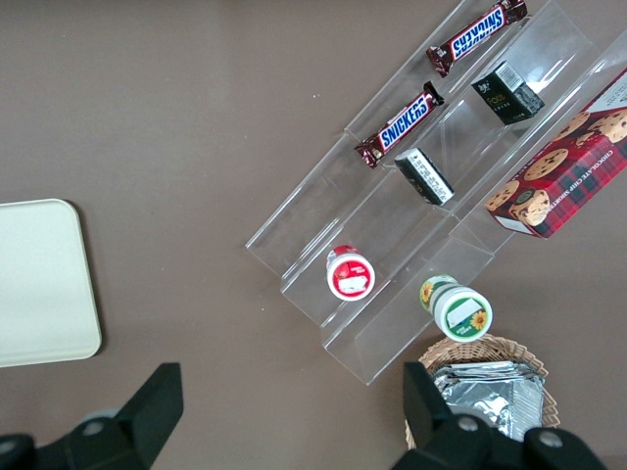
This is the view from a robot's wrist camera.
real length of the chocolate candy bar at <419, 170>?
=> Around 0.070 m, longest side.
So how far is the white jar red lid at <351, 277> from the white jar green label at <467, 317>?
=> Close to 0.116 m.
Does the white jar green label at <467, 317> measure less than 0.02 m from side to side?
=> No
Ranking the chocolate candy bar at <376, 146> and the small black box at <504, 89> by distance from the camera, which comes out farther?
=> The farther one is the chocolate candy bar.
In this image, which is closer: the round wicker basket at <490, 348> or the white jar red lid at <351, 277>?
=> The white jar red lid, it seems.
